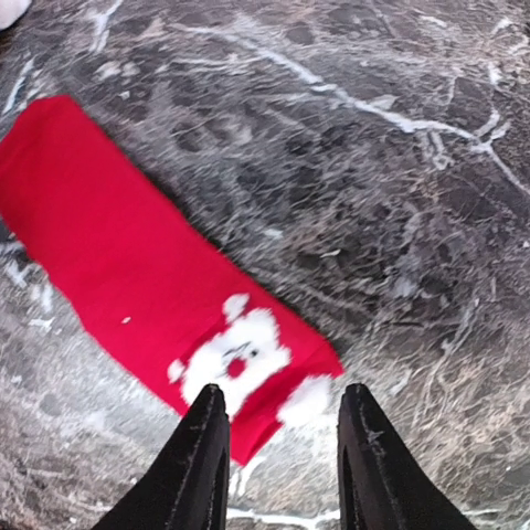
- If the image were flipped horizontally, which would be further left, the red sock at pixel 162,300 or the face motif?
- The face motif
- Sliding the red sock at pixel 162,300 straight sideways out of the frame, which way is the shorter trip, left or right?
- Left
